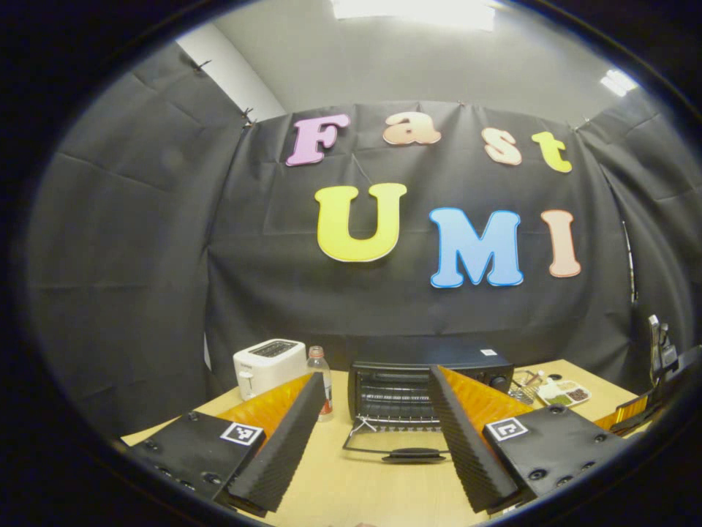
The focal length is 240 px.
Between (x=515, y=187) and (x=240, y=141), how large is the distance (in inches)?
54.54

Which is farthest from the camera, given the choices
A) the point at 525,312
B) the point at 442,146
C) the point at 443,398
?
the point at 442,146

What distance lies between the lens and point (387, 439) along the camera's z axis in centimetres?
34.3

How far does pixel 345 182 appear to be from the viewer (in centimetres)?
87.7

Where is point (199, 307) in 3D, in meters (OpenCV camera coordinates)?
(-0.599, 0.188, 0.769)

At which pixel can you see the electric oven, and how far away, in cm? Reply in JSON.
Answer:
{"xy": [420, 380], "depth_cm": 53.3}

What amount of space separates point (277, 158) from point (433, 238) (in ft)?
2.69

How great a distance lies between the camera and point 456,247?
739 millimetres

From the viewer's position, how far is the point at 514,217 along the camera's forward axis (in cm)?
71.1

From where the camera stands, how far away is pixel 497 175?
75.3 cm

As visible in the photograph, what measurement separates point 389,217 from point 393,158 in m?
0.32

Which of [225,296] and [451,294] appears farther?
[225,296]

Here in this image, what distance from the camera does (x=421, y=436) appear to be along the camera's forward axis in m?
0.34

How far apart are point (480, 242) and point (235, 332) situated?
1.01m

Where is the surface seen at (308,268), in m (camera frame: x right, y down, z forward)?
(-0.148, 0.019, 0.813)

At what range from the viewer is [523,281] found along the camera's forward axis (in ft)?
2.20

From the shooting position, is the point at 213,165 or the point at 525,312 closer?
the point at 525,312

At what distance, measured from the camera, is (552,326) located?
611 mm

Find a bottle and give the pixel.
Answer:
[327, 394]
